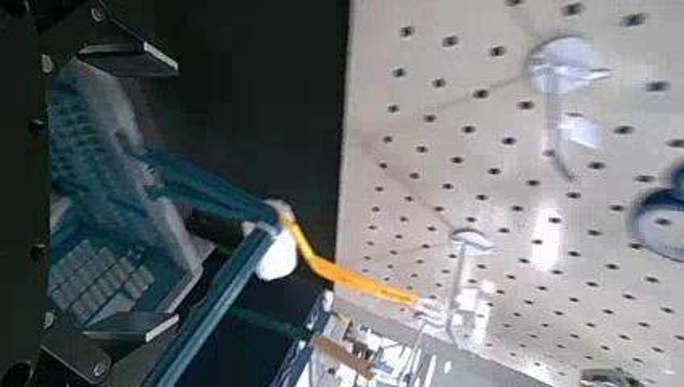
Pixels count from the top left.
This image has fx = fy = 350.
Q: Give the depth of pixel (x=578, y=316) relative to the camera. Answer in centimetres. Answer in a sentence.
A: From the viewpoint of this photo, pixel (x=578, y=316) is 33.5 centimetres away.
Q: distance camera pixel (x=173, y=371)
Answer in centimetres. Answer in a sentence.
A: Pixel (x=173, y=371) appears at a camera distance of 16.1 centimetres.
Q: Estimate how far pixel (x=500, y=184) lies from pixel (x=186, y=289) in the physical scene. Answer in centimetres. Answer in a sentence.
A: The distance of pixel (x=186, y=289) from pixel (x=500, y=184) is about 30.6 centimetres.
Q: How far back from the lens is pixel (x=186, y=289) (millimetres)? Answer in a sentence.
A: The camera sees pixel (x=186, y=289) at a depth of 346 millimetres.
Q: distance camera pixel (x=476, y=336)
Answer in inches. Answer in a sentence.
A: Pixel (x=476, y=336) sits 17.0 inches from the camera.
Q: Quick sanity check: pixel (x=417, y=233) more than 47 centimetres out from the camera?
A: Nope.
